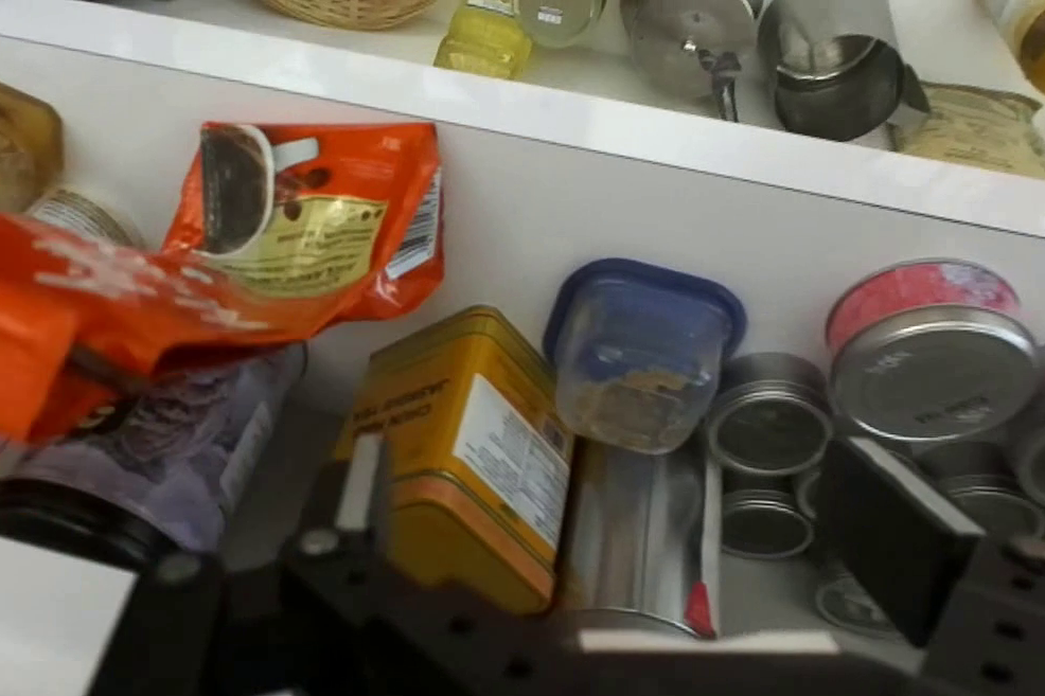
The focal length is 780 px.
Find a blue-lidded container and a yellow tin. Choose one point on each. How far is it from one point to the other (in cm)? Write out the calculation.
Blue-lidded container: pixel (644, 349), depth ≈ 30.5 cm
Yellow tin: pixel (464, 466), depth ≈ 29.9 cm
Difference in the image plane ≈ 8.4 cm
Depth difference = 30.5 - 29.9 = 0.6 cm
Distance = sqrt(difference in the image plane^2 + depth difference^2) = sqrt(8.4^2 + 0.6^2) = 8.4 cm
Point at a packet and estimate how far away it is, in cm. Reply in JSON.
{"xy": [306, 238], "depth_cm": 28.1}
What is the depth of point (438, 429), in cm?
30.8
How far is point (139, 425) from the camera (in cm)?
29.0
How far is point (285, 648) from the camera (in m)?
0.11
